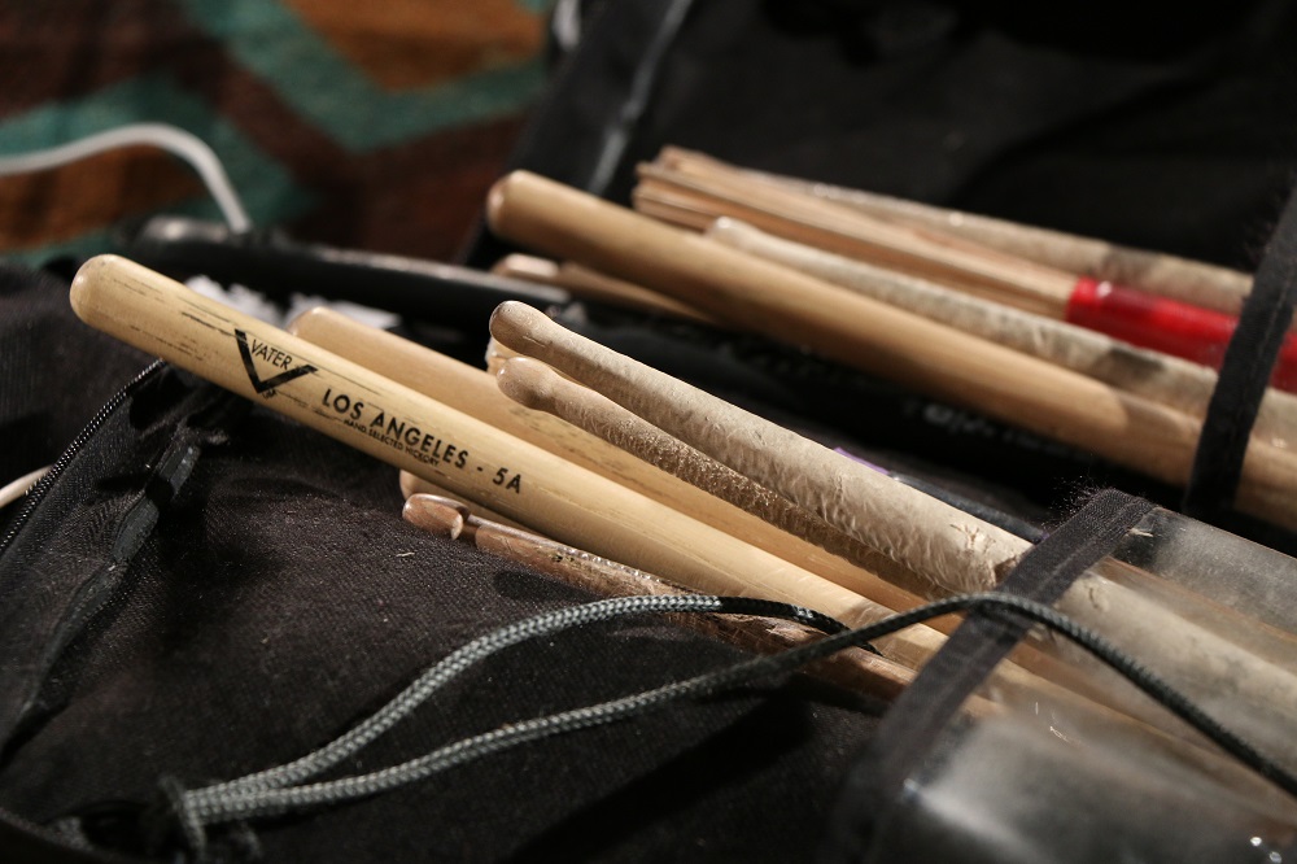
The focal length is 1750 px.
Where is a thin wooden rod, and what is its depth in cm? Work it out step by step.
Location: (586, 449)
Edges: (296, 319), (944, 620)
Size in pixels = sqrt((944 - 296)**2 + (620 - 319)**2) = 714 px
Actual size ~ 15.9 cm
Depth = focal length * actual size / size in pixels = 1750 * 15.9 / 714 = 39.0 cm
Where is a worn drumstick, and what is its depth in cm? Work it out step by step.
Location: (448, 444)
Edges: (78, 282), (928, 651)
Size in pixels = sqrt((928 - 78)**2 + (651 - 282)**2) = 927 px
Actual size ~ 19.7 cm
Depth = focal length * actual size / size in pixels = 1750 * 19.7 / 927 = 37.2 cm
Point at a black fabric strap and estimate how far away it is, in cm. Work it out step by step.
Location: (969, 668)
Edges: (821, 858), (1119, 492)
Size in pixels = sqrt((1119 - 821)**2 + (858 - 492)**2) = 472 px
Actual size ~ 8.6 cm
Depth = focal length * actual size / size in pixels = 1750 * 8.6 / 472 = 31.9 cm
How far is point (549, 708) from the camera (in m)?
0.339
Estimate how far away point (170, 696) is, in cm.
34.0
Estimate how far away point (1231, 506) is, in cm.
41.3
